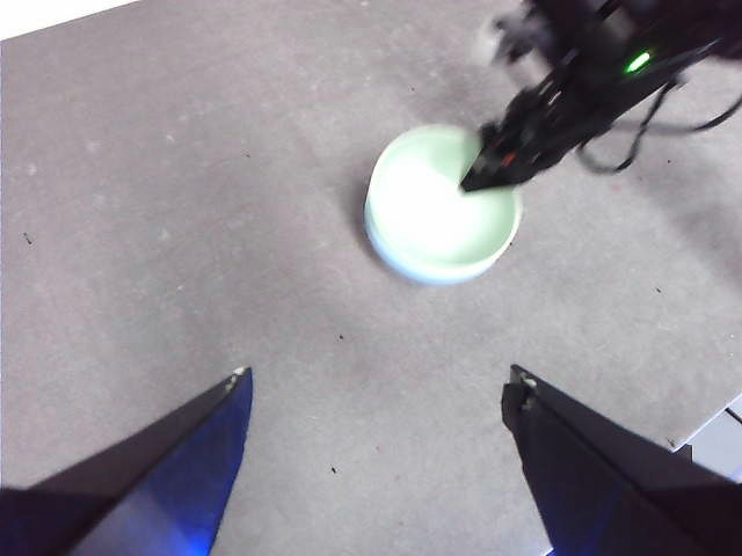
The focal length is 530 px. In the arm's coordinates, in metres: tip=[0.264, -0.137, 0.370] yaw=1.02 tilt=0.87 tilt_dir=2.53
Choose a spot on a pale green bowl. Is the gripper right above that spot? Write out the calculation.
Pale green bowl: pixel (442, 234)
Where the gripper would land: (349, 516)
Offset right in the image ≈ 0.082 m
Offset up in the image ≈ 0.241 m
Image right, in the arm's axes = (cos(yaw), sin(yaw)) = (cos(1.02), sin(1.02)) = (0.523, 0.852)
Image up, in the arm's axes = (-sin(yaw), cos(yaw)) = (-0.852, 0.523)
Move = offset right × image right + offset up × image up = 0.082 × (0.523, 0.852) + 0.241 × (-0.852, 0.523) = (-0.162, 0.196) m
Goal = tip + move = (0.264, -0.137) + (-0.162, 0.196) = (0.102, 0.059) m
Distance to move = √((-0.162)² + 0.196²) = 0.254 m
Lined up (within 0.02 m)? 0.254 ≥ 0.02, so no
